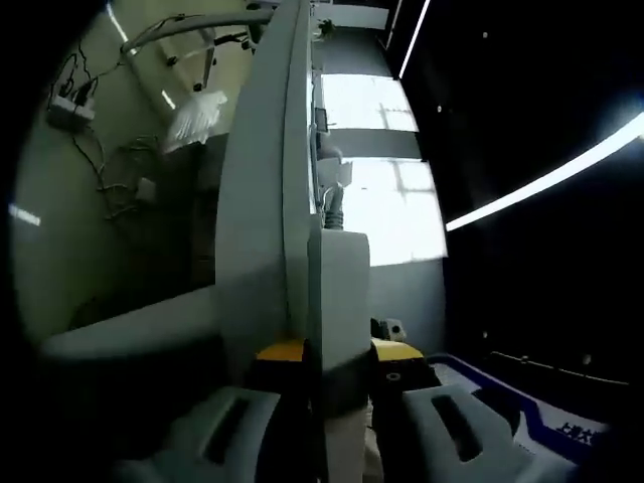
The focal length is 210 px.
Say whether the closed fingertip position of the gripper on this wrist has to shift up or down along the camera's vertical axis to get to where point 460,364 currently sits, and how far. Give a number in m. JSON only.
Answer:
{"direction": "down", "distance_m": 1.848}

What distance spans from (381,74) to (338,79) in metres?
1.030

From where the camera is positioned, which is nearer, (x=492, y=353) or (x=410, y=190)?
(x=492, y=353)

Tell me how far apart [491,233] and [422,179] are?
1528mm

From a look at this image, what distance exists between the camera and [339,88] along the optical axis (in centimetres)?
345.7

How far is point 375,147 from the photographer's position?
3.288 m

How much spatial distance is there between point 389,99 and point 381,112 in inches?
18.70

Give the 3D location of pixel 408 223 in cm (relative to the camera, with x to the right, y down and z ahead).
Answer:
(114.4, -29.5, 322.4)

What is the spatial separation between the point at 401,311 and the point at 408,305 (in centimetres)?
13.4

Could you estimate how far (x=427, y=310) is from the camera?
308.6 cm

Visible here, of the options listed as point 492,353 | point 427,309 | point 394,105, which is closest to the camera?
point 492,353

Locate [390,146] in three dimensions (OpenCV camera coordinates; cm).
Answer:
(94.7, -165.4, 330.3)

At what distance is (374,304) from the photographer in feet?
10.065

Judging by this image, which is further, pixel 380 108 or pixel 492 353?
pixel 380 108

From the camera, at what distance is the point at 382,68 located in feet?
11.756

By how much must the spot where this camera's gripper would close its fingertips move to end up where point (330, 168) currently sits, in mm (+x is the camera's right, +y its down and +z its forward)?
(-31, -514, 1153)

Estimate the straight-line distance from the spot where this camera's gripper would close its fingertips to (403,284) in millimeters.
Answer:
3224

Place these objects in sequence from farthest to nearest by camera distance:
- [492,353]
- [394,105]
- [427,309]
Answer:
[394,105] → [427,309] → [492,353]

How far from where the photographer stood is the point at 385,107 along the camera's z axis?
344.7cm

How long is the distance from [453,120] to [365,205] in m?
2.014

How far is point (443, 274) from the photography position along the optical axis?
3.162 meters

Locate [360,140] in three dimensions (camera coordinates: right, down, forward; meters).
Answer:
(0.421, -1.731, 3.288)

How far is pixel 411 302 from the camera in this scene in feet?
10.138

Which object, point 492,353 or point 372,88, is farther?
point 372,88

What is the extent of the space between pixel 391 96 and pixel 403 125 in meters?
0.818

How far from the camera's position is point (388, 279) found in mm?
3122
